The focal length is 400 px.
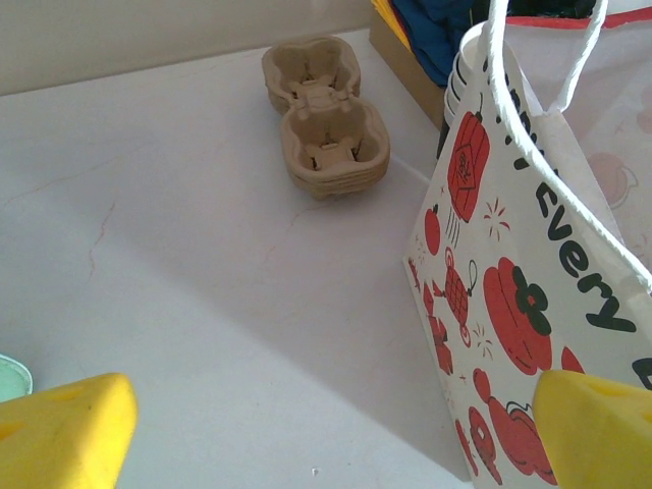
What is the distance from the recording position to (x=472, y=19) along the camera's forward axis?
48.0 cm

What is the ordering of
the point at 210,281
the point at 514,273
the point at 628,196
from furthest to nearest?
the point at 210,281, the point at 628,196, the point at 514,273

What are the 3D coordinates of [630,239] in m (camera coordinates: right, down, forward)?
(0.207, -0.003, 0.271)

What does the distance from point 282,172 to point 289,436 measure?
0.279 meters

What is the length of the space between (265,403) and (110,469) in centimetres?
27.7

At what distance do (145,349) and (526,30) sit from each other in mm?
377

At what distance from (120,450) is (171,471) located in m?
0.283

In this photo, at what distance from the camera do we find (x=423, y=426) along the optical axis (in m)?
0.337

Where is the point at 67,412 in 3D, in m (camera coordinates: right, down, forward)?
(-0.048, 0.031, 0.073)

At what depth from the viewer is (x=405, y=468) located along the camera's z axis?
0.322 m

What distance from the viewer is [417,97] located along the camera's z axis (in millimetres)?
510

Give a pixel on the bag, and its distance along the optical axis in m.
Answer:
(530, 275), 0.173 m

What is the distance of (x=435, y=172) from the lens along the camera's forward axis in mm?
280

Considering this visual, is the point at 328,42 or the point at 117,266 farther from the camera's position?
the point at 328,42

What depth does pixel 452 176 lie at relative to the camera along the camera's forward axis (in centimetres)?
24.3

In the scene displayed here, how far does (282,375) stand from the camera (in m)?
0.358

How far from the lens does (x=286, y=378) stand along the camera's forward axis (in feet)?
1.170

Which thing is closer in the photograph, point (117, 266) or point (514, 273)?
point (514, 273)
